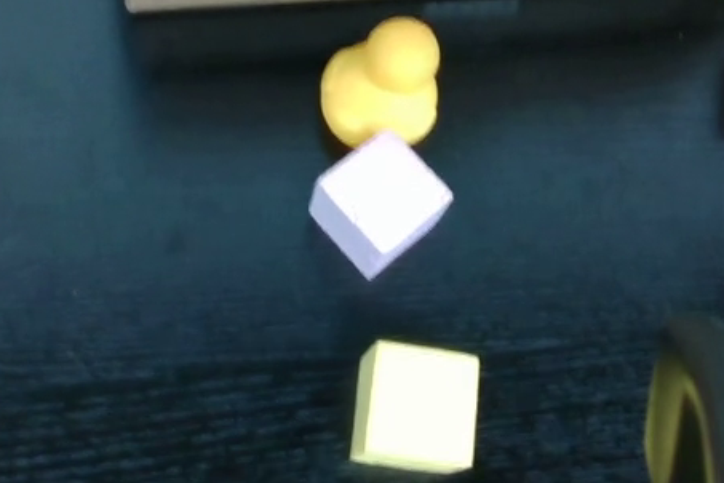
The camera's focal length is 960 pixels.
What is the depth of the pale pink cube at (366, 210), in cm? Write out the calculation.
True span: about 4.7 cm
Edges: (333, 240), (422, 160)
Apparent span = sqrt((422 - 333)^2 + (240 - 160)^2) = 120 px
Distance = focal length * true span / apparent span = 960 * 4.7 / 120 = 37.6 cm
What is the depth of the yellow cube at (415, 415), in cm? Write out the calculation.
True span: about 4.1 cm
Edges: (410, 471), (423, 345)
Apparent span = sqrt((423 - 410)^2 + (471 - 345)^2) = 127 px
Distance = focal length * true span / apparent span = 960 * 4.1 / 127 = 31.0 cm
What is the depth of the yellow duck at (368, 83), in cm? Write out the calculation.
True span: about 4.6 cm
Edges: (322, 83), (435, 83)
Apparent span = 435 - 322 = 113 px
Distance = focal length * true span / apparent span = 960 * 4.6 / 113 = 39.1 cm
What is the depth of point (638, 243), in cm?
39.9
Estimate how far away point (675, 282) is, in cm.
39.4
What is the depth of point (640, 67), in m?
0.436
